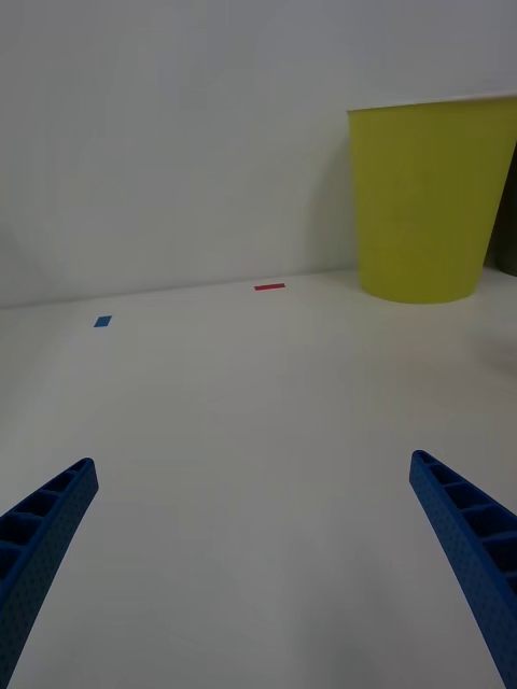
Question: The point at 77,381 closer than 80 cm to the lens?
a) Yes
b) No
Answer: a

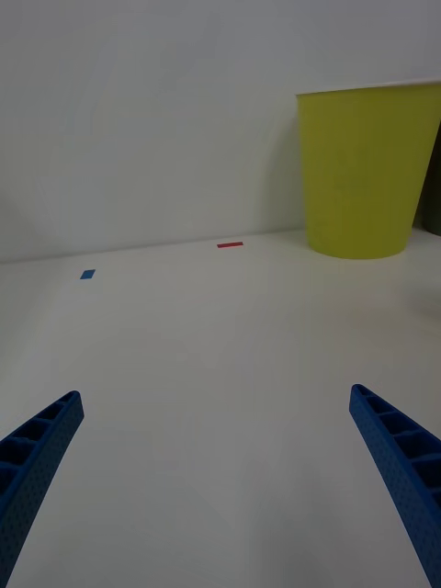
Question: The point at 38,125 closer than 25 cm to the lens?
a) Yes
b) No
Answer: b

